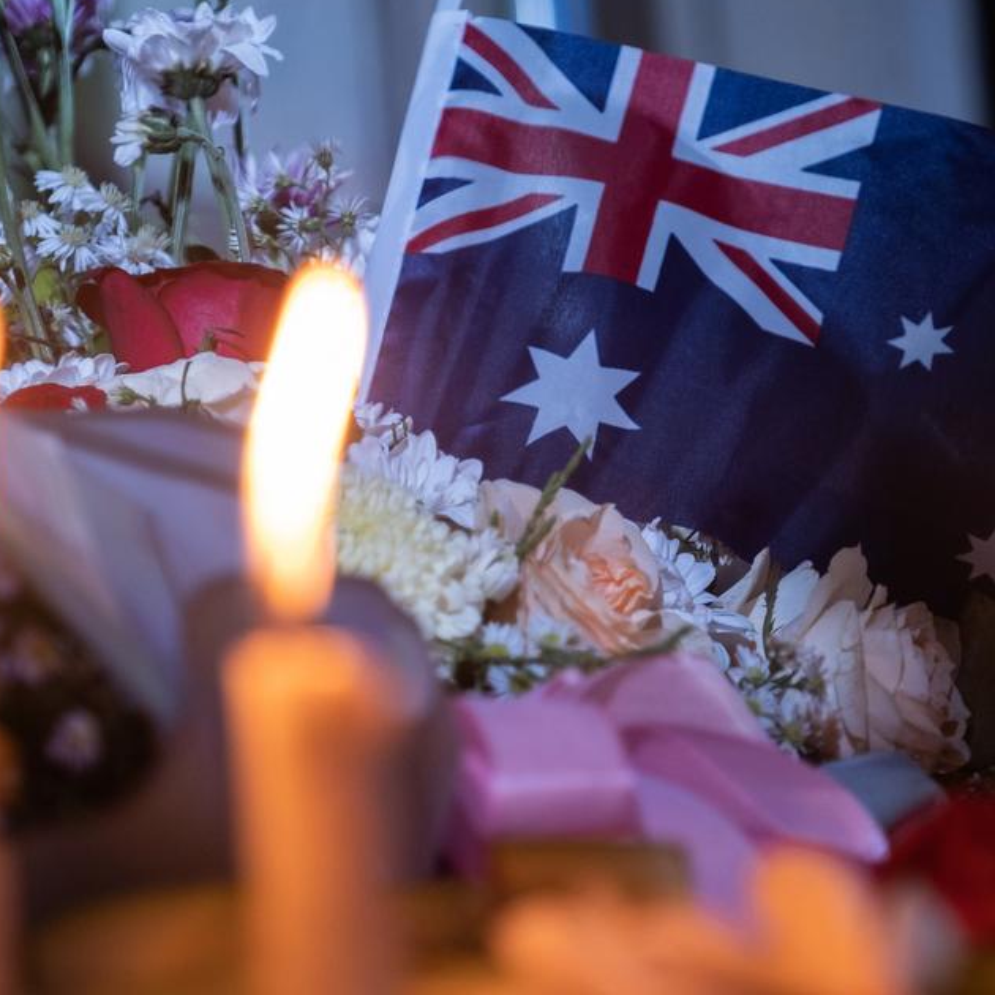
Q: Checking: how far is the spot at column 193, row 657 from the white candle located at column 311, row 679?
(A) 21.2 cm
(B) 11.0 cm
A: (B)
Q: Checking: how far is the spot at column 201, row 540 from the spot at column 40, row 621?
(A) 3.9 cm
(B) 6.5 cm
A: (A)
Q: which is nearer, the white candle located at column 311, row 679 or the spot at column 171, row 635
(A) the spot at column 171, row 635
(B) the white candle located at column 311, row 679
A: (B)
